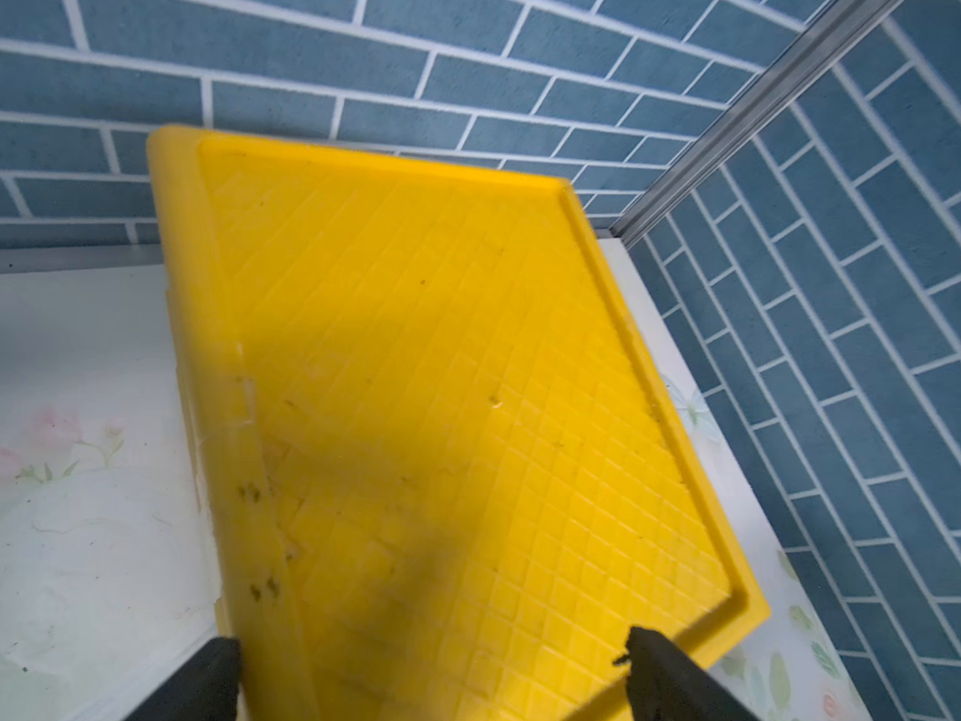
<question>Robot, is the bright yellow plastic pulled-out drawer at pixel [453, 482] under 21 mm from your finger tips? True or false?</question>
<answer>False.</answer>
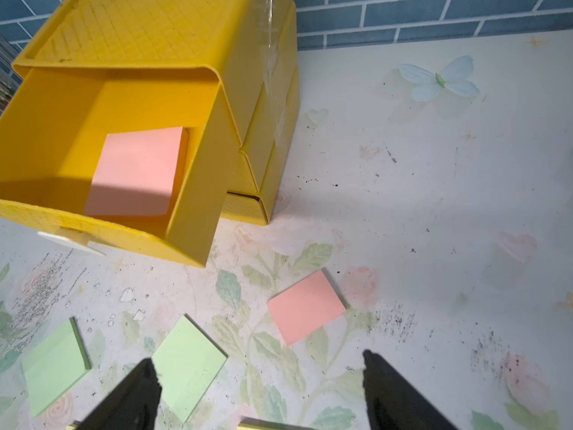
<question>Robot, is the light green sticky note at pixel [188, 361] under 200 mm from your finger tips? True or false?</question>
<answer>False.</answer>
